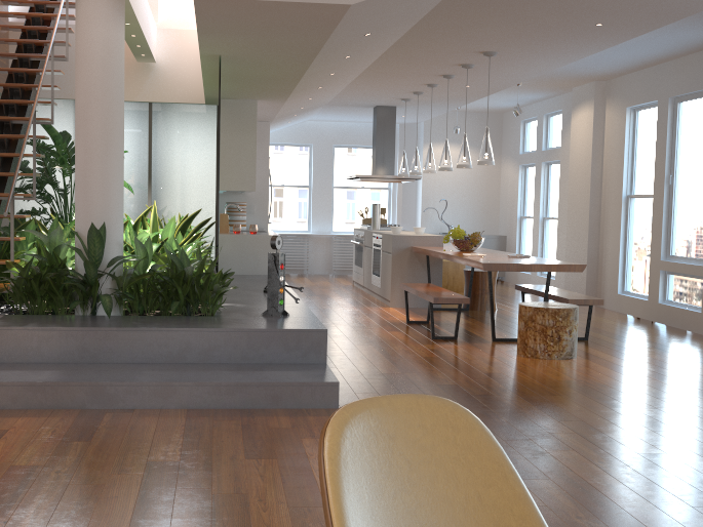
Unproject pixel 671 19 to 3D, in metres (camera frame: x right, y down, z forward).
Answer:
(2.29, -1.74, 6.62)

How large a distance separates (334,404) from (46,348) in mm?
1804

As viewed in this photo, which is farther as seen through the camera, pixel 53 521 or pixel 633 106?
pixel 633 106

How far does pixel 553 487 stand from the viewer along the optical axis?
3.79 metres

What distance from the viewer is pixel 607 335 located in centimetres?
852

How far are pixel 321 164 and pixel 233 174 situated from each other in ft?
17.5

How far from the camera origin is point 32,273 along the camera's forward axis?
20.1 ft

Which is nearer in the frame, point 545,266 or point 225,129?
point 545,266

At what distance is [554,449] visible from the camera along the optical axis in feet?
14.4

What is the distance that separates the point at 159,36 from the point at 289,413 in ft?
21.2

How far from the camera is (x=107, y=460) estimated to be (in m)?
3.96

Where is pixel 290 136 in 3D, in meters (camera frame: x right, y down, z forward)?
(-1.00, -2.08, 14.97)

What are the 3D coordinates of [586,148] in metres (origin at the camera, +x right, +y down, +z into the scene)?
(2.86, -1.41, 11.24)

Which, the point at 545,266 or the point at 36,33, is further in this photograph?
the point at 36,33

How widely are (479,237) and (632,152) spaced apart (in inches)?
91.7

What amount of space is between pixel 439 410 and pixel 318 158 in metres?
13.3

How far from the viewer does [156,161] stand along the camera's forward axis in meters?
10.4

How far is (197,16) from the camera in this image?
5.49 metres

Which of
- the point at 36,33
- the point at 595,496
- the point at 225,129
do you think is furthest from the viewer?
the point at 225,129

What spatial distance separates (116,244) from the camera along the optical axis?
616 cm

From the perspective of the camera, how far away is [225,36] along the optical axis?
6.12 m

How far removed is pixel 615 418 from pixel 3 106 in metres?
5.82

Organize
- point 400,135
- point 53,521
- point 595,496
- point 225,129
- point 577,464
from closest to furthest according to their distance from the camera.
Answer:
point 53,521 < point 595,496 < point 577,464 < point 225,129 < point 400,135
